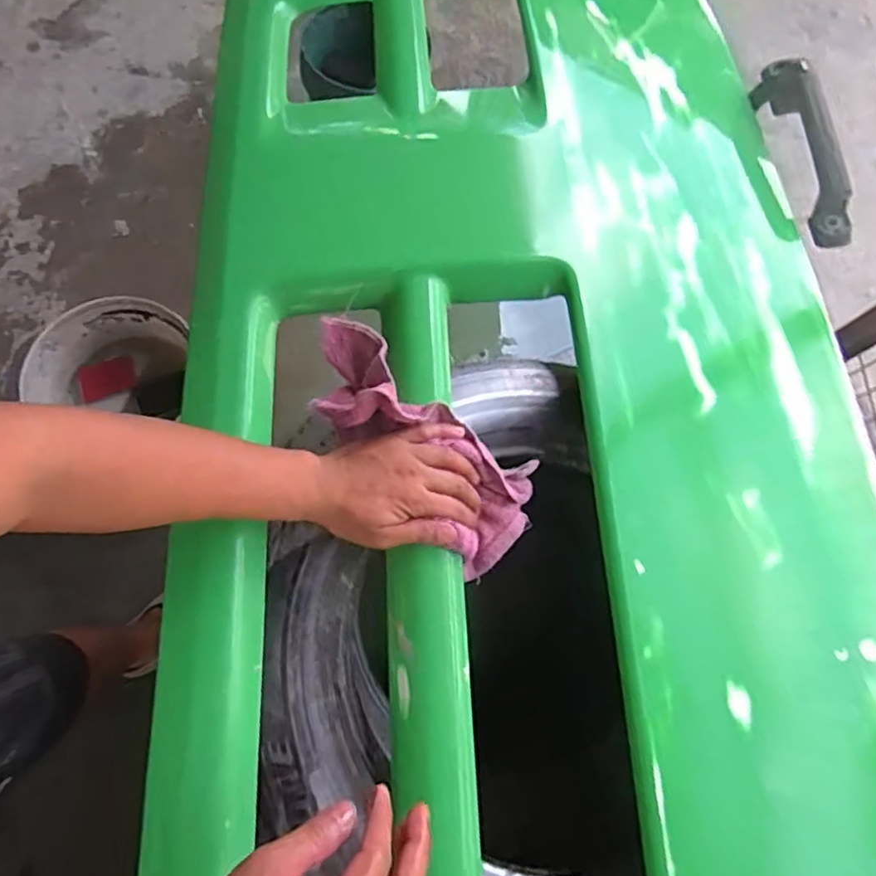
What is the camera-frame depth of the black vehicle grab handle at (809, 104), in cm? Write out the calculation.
Edges: (768, 64), (850, 244)
True size parallel to the image plane ≈ 23.7 cm
Apparent size = √((850 - 768)² + (244 - 64)²) = 198 px
Focal length ≈ 620 px
Depth = focal length · true size / apparent size = 620 · 23.7 / 198 = 74.2 cm
